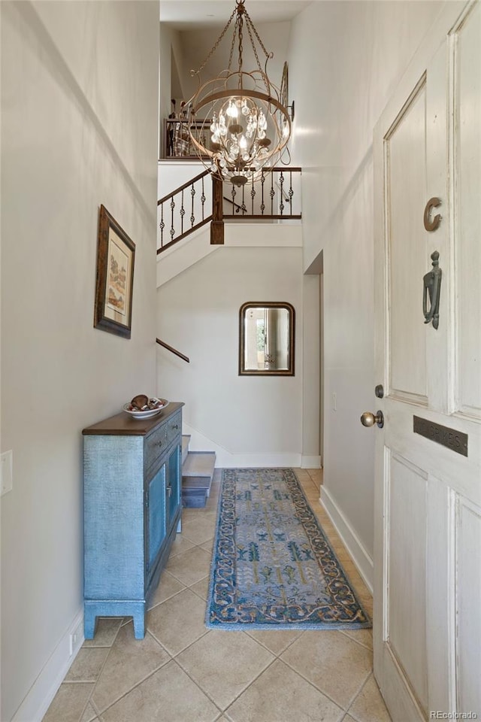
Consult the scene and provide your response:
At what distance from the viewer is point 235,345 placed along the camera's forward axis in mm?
4555

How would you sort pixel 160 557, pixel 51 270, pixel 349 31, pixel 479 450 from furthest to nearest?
pixel 349 31, pixel 160 557, pixel 51 270, pixel 479 450

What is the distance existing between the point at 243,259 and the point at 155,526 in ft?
11.3

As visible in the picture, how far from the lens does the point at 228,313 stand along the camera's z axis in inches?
179

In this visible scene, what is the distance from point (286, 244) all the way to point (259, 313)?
949mm

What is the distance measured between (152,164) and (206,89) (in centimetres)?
577

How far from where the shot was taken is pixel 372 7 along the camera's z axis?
2051 millimetres

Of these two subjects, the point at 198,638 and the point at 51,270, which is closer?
the point at 51,270

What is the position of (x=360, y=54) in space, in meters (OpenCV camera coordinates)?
(0.78, -2.00, 2.28)

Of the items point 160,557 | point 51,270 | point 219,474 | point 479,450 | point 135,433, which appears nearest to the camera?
point 479,450

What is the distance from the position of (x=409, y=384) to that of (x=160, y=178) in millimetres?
5526

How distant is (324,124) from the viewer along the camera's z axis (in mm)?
3344

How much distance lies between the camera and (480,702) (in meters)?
0.81

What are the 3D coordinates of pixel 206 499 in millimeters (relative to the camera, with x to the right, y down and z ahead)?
(-326, 1316, 3326)

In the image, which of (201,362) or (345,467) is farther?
(201,362)

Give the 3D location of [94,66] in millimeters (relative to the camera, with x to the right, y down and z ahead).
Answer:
(-746, -1502, 1779)

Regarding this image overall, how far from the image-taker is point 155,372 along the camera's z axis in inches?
125

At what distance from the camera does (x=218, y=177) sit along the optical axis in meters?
3.13

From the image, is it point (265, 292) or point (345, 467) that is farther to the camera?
point (265, 292)

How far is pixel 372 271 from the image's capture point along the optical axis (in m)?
2.09

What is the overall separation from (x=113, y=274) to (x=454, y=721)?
7.52ft

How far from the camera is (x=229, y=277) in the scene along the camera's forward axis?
14.9 feet

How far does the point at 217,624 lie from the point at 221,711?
1.50ft
